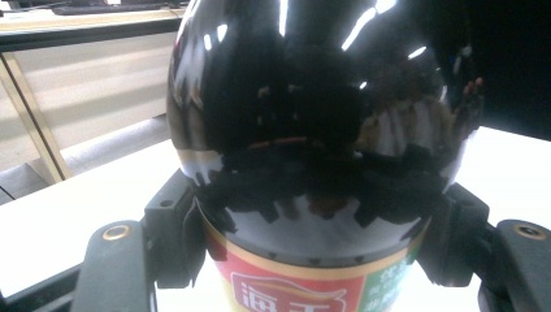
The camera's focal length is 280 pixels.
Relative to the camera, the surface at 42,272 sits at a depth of 7.9in.
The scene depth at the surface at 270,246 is 2.5in.
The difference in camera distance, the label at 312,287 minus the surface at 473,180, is -8.8in.
